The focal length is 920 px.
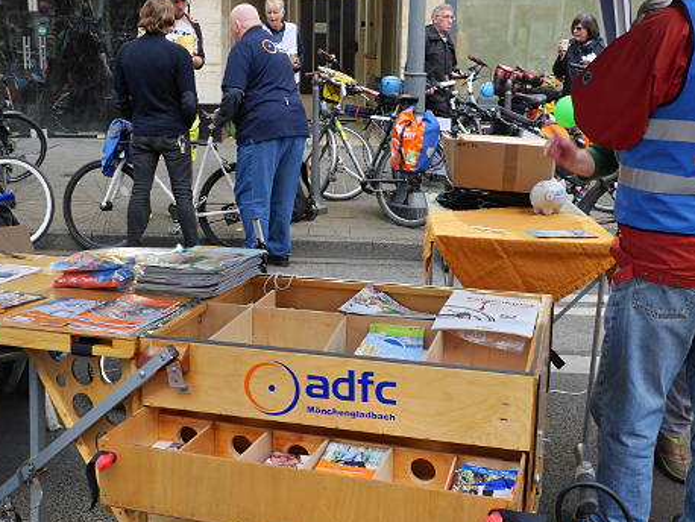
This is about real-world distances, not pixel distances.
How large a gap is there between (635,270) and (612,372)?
0.39m

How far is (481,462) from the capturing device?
2645 millimetres

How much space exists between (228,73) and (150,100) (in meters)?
0.66

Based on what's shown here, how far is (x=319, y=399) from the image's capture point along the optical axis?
2540 millimetres

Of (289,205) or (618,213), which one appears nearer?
(618,213)

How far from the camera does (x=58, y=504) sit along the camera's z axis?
3.79m

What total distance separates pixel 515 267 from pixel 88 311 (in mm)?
1789

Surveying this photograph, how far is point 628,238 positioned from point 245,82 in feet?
14.3

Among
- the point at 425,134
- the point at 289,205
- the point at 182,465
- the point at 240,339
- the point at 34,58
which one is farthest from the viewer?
the point at 34,58

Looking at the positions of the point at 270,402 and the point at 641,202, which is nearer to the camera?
the point at 270,402

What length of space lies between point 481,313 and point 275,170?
4.54m

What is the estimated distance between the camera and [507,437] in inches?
95.6

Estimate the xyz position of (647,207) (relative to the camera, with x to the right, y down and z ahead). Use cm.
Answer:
(97, -17, 302)

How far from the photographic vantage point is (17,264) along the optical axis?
3652 mm

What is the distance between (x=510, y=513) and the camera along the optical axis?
217 centimetres

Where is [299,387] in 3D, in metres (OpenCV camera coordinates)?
(-0.13, 0.35, 2.54)

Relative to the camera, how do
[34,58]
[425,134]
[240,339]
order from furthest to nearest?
1. [34,58]
2. [425,134]
3. [240,339]

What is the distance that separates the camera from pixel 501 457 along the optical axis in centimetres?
265

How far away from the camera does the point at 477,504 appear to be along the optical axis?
7.23 feet

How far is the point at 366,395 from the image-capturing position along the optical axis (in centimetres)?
250

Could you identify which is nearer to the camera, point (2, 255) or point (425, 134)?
point (2, 255)

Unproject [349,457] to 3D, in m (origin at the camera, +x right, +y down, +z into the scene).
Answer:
(0.01, 0.56, 2.61)

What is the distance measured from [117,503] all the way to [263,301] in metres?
0.97
